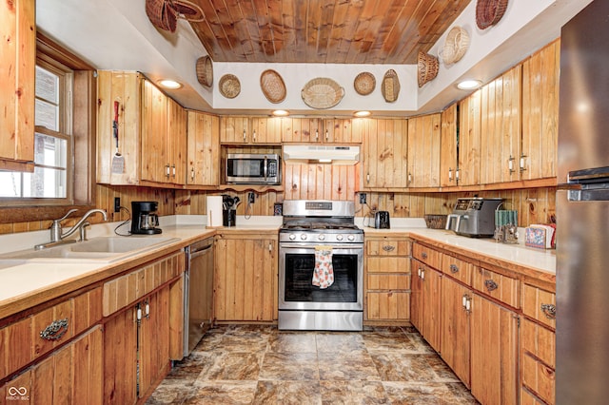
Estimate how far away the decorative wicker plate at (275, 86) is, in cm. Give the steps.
Edge pixels: (273, 69), (273, 103)
Actual span ≈ 34.1 cm
Span in the image = 103 − 69 = 34 px
Focal length ≈ 320 px
Distance from the camera = focal length × actual span / span in the image = 320 × 34.1 / 34 = 320.9 cm
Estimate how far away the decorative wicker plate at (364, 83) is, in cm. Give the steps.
Edge pixels: (364, 71), (364, 96)
Actual span ≈ 24.7 cm
Span in the image = 96 − 71 = 25 px
Distance from the camera = focal length × actual span / span in the image = 320 × 24.7 / 25 = 316.2 cm
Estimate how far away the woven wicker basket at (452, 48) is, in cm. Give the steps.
Edge pixels: (464, 28), (444, 64)
Actual span ≈ 30.7 cm
Span in the image = √((464 − 444)² + (64 − 28)²) = 41 px
Distance from the camera = focal length × actual span / span in the image = 320 × 30.7 / 41 = 239.6 cm
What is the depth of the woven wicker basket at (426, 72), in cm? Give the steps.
Edge pixels: (422, 52), (421, 87)
Actual span ≈ 31.0 cm
Span in the image = √((422 − 421)² + (87 − 52)²) = 35 px
Distance from the camera = focal length × actual span / span in the image = 320 × 31.0 / 35 = 283.4 cm
